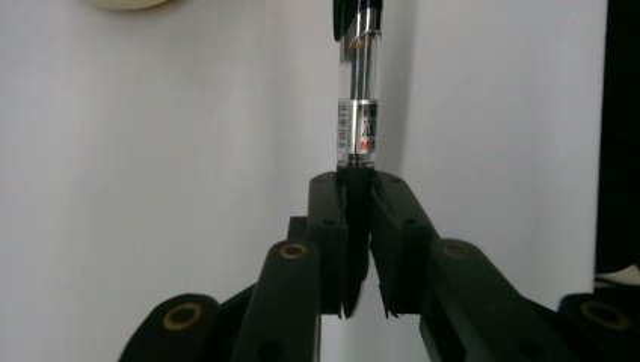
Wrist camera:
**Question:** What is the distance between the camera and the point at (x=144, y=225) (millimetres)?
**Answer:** Around 165 millimetres.

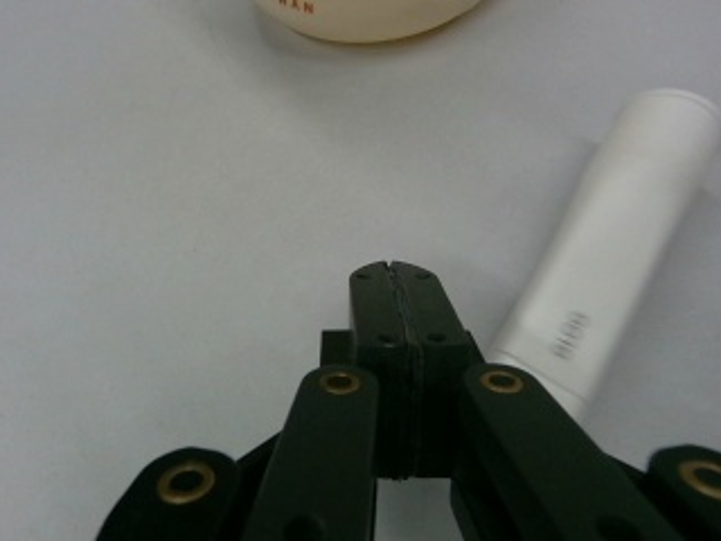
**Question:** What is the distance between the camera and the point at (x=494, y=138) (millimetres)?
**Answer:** Around 144 millimetres.

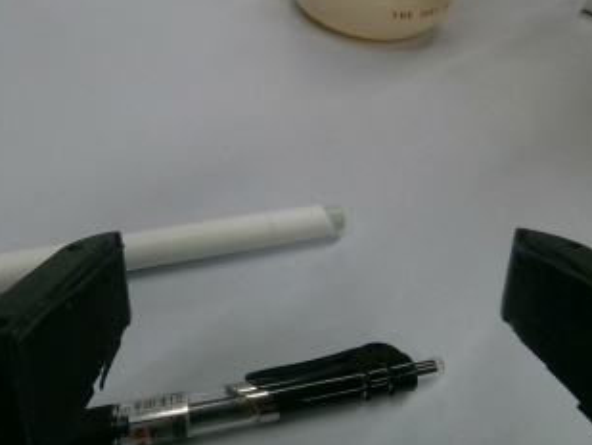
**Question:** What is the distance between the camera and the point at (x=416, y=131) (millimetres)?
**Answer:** Around 210 millimetres.

